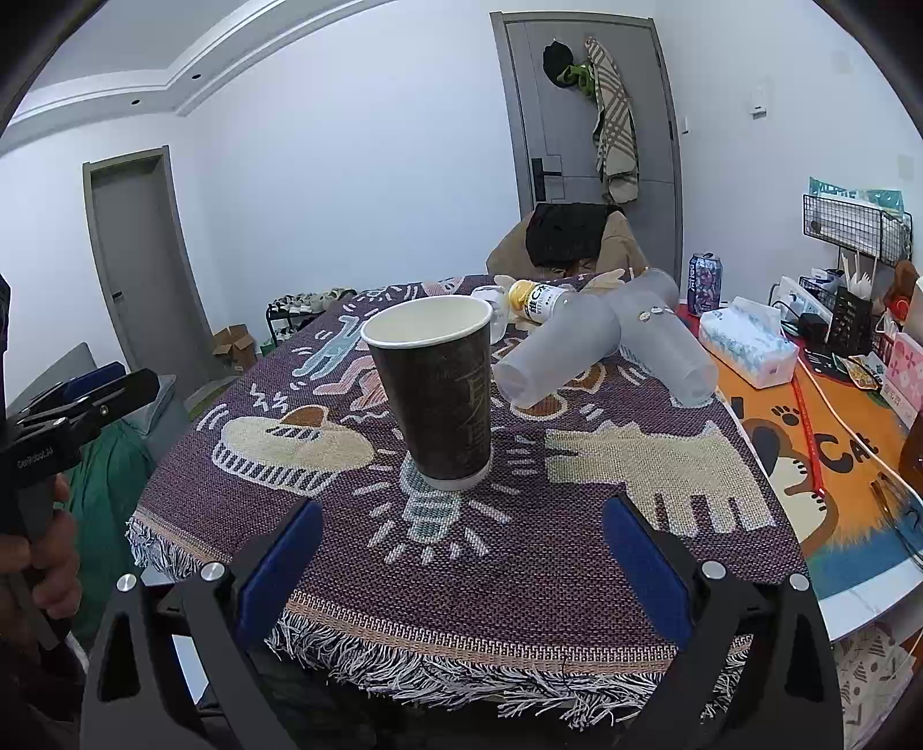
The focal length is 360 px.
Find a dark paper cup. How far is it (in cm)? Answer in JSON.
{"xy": [431, 345], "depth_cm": 19.5}
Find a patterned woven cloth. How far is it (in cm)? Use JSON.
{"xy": [495, 589], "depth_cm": 19.6}
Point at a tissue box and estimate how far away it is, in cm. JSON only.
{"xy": [764, 357], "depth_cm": 30.7}
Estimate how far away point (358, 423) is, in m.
0.366
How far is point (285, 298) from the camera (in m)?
2.037
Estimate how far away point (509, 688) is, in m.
0.138
